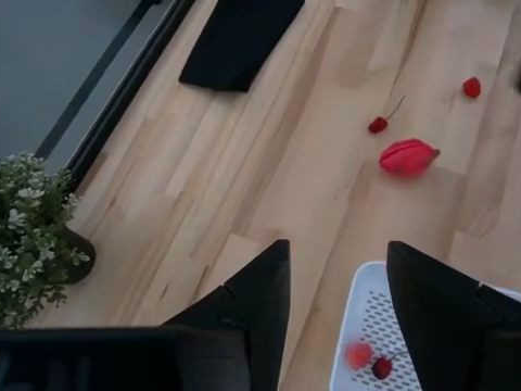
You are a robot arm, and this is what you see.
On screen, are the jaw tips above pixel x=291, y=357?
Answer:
yes
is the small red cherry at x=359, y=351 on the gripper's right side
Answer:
yes
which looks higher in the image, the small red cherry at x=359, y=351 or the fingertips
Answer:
the fingertips
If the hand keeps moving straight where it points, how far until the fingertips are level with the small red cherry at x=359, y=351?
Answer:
0.221 m
